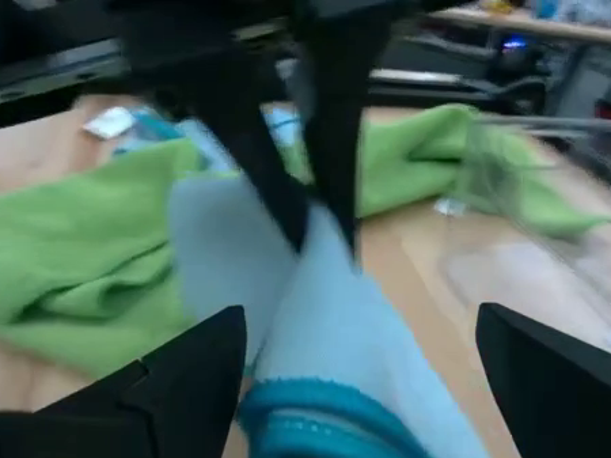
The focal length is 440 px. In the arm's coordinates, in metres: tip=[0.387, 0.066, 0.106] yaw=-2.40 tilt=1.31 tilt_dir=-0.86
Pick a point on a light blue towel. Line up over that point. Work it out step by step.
Light blue towel: at (350, 416)
Spot straight below the gripper: (358, 329)
Gap right in the image ≈ -0.003 m
Gap up in the image ≈ -0.023 m
Image right, in the arm's axes = (cos(yaw), sin(yaw)) = (cos(-2.40), sin(-2.40)) = (-0.737, -0.675)
Image up, in the arm's axes = (-sin(yaw), cos(yaw)) = (0.675, -0.737)
Move = gap right × image right + gap up × image up = -0.003 × (-0.737, -0.675) + (-0.023) × (0.675, -0.737) = (-0.013, 0.019) m
Goal = tip + move = (0.387, 0.066) + (-0.013, 0.019) = (0.374, 0.085) m
Distance to move = √((-0.013)² + 0.019²) = 0.023 m
Lined up already (within 0.02 m)? 0.023 ≥ 0.02, so no
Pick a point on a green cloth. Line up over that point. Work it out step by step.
Green cloth: at (40, 269)
Spot straight below the gripper: (358, 329)
Gap right in the image ≈ -0.159 m
Gap up in the image ≈ 0.114 m
Image right, in the arm's axes = (cos(yaw), sin(yaw)) = (cos(-2.40), sin(-2.40)) = (-0.737, -0.675)
Image up, in the arm's axes = (-sin(yaw), cos(yaw)) = (0.675, -0.737)
Move = gap right × image right + gap up × image up = -0.159 × (-0.737, -0.675) + 0.114 × (0.675, -0.737) = (0.194, 0.023) m
Goal = tip + move = (0.387, 0.066) + (0.194, 0.023) = (0.581, 0.089) m
Distance to move = √(0.194² + 0.023²) = 0.195 m
Lined up already (within 0.02 m)? 0.195 ≥ 0.02, so no
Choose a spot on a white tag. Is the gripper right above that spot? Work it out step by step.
White tag: at (116, 120)
Spot straight below the gripper: (358, 329)
Gap right in the image ≈ -0.204 m
Gap up in the image ≈ 0.351 m
Image right, in the arm's axes = (cos(yaw), sin(yaw)) = (cos(-2.40), sin(-2.40)) = (-0.737, -0.675)
Image up, in the arm's axes = (-sin(yaw), cos(yaw)) = (0.675, -0.737)
Move = gap right × image right + gap up × image up = -0.204 × (-0.737, -0.675) + 0.351 × (0.675, -0.737) = (0.387, -0.121) m
Goal = tip + move = (0.387, 0.066) + (0.387, -0.121) = (0.774, -0.055) m
Distance to move = √(0.387² + (-0.121)²) = 0.405 m
Lined up (within 0.02 m)? 0.405 ≥ 0.02, so no
